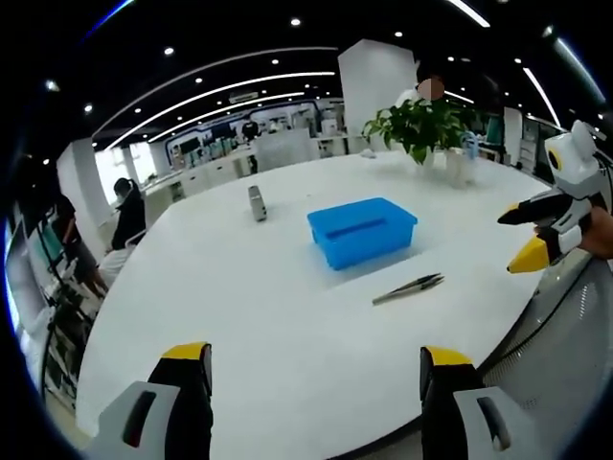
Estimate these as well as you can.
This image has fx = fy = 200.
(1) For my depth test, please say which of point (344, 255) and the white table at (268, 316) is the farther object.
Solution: The farther one is point (344, 255).
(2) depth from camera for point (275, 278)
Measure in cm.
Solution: I'd estimate 32.8 centimeters.
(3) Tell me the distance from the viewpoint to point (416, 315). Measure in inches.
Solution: Depth: 9.0 inches.
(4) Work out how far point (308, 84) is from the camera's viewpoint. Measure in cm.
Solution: Somewhere near 380.4 centimeters.
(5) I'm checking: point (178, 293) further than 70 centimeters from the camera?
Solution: No
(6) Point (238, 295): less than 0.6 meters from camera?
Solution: Yes
